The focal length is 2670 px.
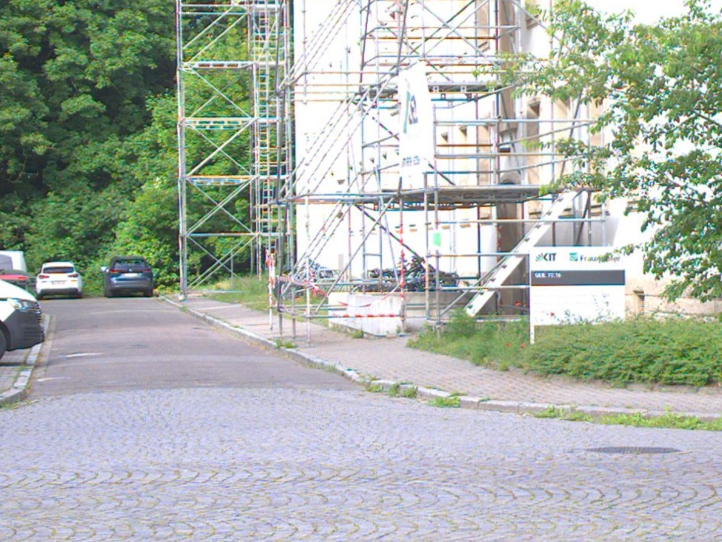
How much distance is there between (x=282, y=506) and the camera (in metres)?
16.1

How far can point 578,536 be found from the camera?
14489 mm

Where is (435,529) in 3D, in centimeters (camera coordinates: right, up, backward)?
(41, -143, -1490)

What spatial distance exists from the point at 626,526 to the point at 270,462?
4.88 meters

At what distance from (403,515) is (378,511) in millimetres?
211

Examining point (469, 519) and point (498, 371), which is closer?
point (469, 519)

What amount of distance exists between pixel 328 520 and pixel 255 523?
418 millimetres

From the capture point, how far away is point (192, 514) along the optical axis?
15701 millimetres

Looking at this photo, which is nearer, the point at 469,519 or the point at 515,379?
the point at 469,519

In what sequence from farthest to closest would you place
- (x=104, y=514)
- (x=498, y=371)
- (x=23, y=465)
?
(x=498, y=371)
(x=23, y=465)
(x=104, y=514)

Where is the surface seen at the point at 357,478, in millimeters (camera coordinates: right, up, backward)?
(-24, -1364, -17752)

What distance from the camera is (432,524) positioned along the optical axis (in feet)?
49.7

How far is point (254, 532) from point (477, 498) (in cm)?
212

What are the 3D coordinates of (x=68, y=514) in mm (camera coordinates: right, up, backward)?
(-1717, -1421, -15787)

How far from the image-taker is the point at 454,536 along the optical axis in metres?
14.4

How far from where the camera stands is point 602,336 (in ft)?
99.8

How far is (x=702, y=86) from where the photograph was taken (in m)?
29.8

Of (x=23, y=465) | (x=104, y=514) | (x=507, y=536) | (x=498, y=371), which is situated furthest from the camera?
(x=498, y=371)

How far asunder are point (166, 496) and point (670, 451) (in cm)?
562

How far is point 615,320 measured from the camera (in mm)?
34642

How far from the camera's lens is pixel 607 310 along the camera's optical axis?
114 ft

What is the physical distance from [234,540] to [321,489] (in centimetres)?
267
